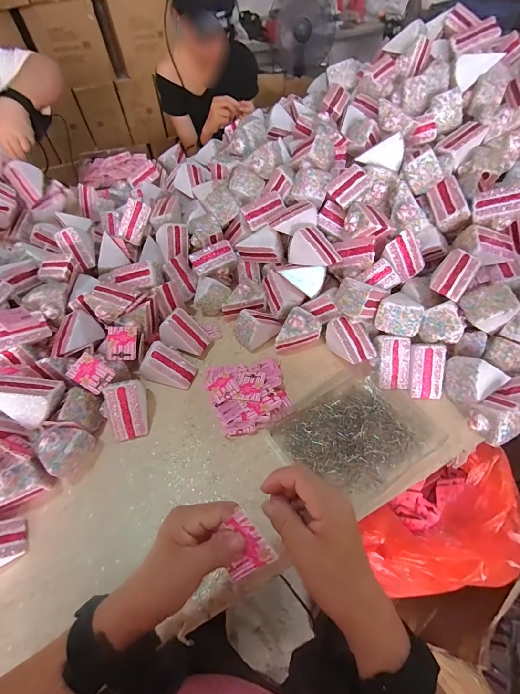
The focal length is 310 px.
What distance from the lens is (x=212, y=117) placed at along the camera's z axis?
114.7 cm

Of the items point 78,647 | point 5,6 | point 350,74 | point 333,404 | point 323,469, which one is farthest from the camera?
point 5,6

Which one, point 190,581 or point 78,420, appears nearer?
point 190,581

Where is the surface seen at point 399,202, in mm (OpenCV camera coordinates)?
(251, -261, 559)

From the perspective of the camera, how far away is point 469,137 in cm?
63.6

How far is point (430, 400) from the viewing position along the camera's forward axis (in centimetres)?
54.3

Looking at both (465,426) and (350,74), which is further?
(350,74)

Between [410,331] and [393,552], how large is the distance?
1.125 feet

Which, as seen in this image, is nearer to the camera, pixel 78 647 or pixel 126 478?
pixel 78 647

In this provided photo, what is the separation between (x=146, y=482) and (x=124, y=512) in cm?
4.8

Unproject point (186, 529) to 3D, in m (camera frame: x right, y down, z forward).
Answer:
(-0.063, 0.156, 0.265)

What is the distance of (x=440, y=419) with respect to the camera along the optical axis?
0.517 metres

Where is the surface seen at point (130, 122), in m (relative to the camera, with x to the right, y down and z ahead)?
(-0.860, -1.490, 2.061)

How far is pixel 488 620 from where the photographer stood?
588mm

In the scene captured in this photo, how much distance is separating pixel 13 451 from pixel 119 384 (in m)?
0.163

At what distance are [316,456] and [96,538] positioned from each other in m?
0.337

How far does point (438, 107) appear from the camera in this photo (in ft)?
2.210

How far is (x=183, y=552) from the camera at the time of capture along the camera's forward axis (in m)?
0.255

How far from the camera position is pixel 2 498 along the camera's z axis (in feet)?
1.392

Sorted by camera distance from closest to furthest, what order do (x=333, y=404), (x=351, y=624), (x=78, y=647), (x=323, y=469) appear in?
(x=351, y=624) → (x=78, y=647) → (x=323, y=469) → (x=333, y=404)

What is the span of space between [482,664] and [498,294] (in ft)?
2.065

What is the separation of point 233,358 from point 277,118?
61.7 cm

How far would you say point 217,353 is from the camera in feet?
2.007
